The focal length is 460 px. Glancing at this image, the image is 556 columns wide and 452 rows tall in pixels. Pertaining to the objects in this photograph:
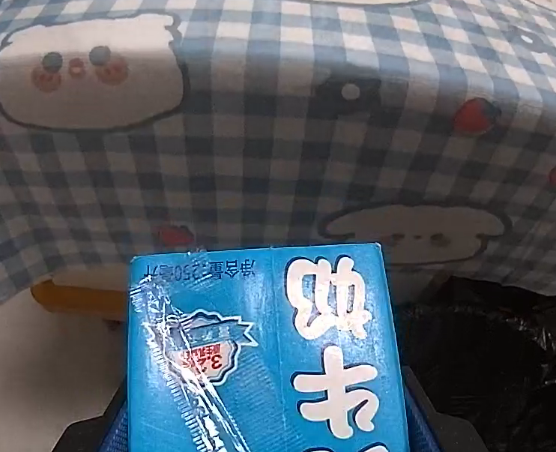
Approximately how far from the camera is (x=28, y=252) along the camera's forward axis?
0.982ft

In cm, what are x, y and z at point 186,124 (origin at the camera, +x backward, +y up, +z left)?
(-22.0, 5.0, 4.5)

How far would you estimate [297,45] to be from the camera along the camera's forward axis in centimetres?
20.1

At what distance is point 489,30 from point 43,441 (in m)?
0.634

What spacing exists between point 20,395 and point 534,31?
0.682 metres

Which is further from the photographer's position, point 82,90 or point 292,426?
point 82,90

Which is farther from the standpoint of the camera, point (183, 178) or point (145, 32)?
point (183, 178)

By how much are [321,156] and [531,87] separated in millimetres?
120

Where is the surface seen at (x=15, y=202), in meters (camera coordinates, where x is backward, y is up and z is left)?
(-0.266, 0.019, 0.170)

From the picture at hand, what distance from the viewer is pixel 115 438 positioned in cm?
8.5

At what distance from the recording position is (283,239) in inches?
11.91

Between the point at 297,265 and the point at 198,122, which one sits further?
the point at 198,122

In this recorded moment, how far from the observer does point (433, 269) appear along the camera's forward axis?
0.331 m

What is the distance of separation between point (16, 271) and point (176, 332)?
0.260 meters

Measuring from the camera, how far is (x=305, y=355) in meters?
0.100

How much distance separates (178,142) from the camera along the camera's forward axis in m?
0.230

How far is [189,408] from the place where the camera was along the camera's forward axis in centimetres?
9.3

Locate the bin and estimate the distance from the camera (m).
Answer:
(518,375), 0.365 m
